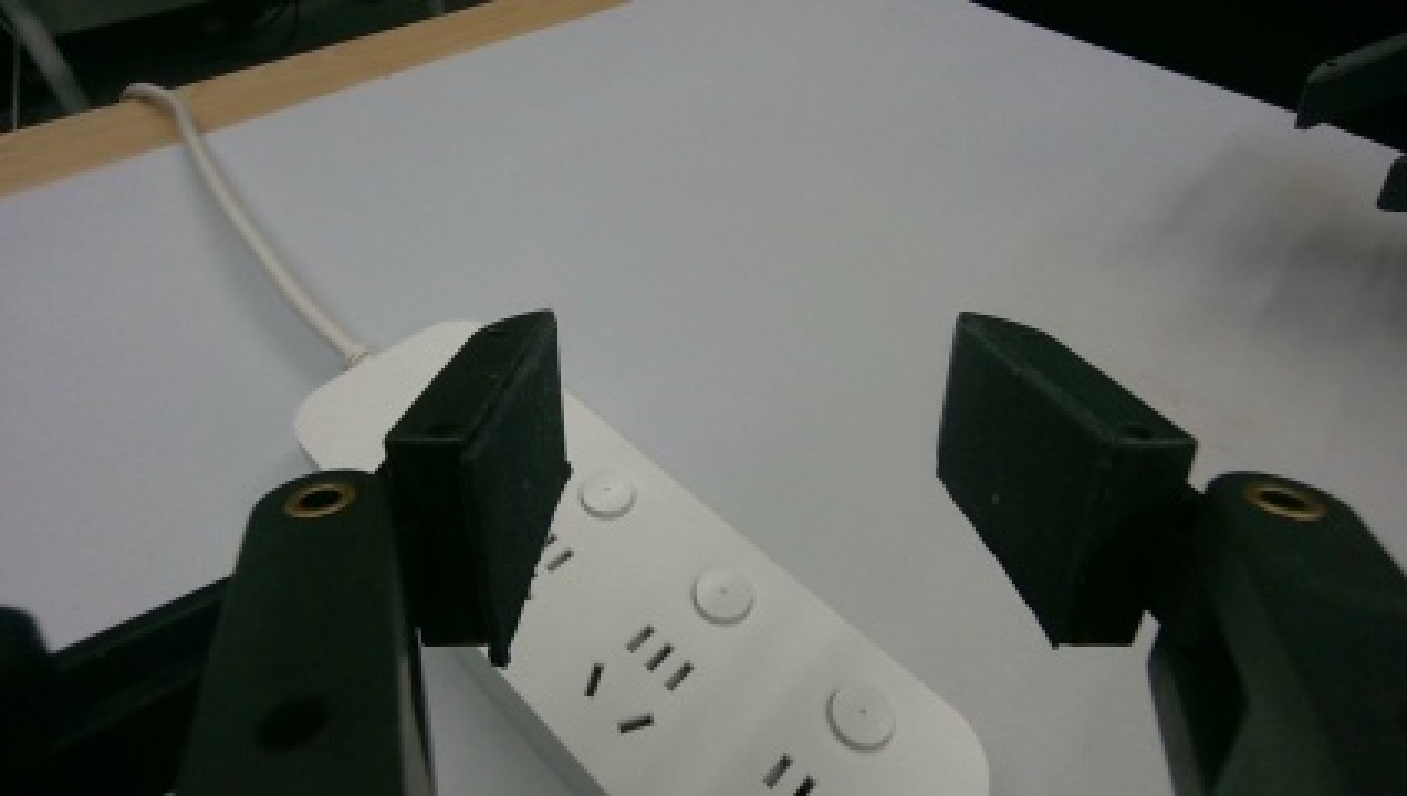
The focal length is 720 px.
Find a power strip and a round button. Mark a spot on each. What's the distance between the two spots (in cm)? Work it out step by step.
Power strip: at (691, 684), depth ≈ 16.6 cm
Round button: at (861, 714), depth ≈ 16.3 cm
Gap across the image ≈ 3.9 cm
Depth gap = 16.6 - 16.3 = 0.3 cm
Straight-line distance = √(gap across the image² + depth gap²) = √(3.9² + 0.3²) = 3.9 cm
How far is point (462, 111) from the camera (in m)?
0.393
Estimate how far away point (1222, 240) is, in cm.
35.8
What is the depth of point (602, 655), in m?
0.169
